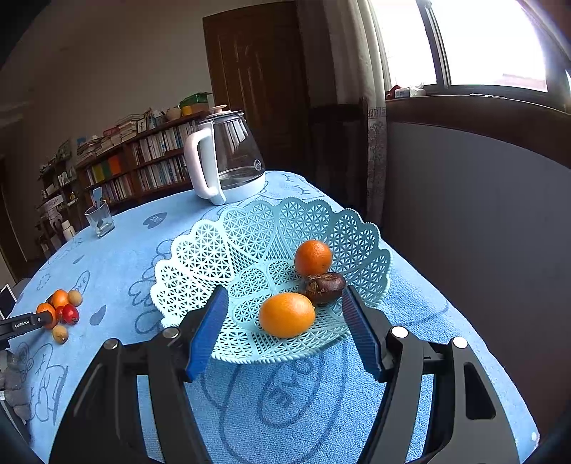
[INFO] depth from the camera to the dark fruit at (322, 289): 0.174 meters
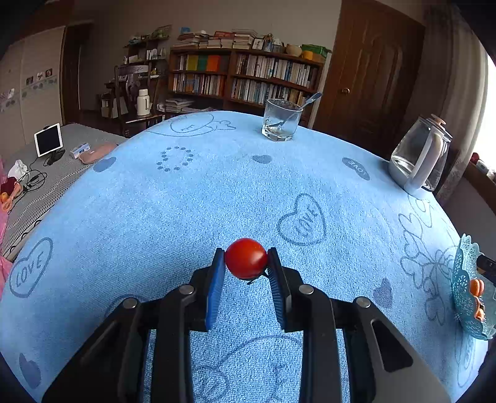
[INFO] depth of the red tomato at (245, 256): 0.109 meters
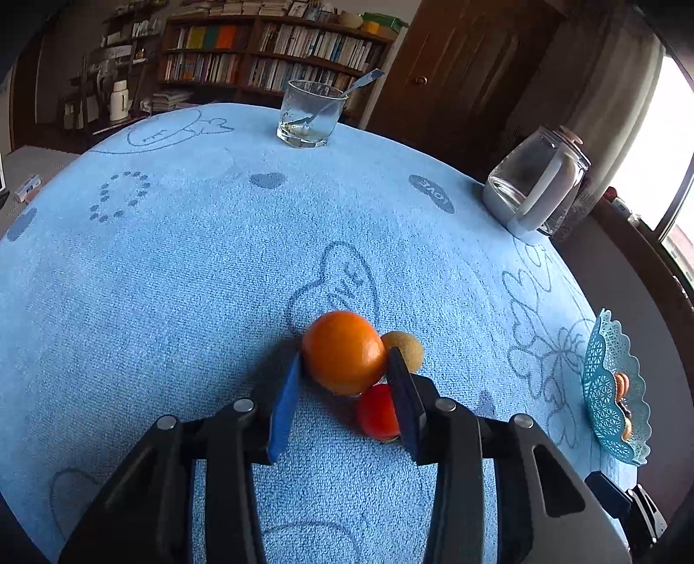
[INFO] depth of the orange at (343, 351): 0.109 meters
